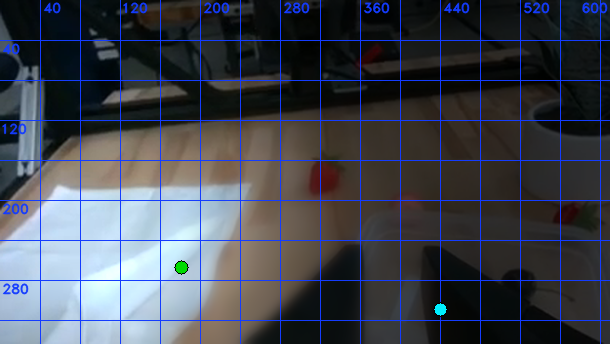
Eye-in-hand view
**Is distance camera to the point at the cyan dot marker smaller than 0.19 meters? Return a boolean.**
True

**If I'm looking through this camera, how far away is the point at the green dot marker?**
Around 0.423 meters.

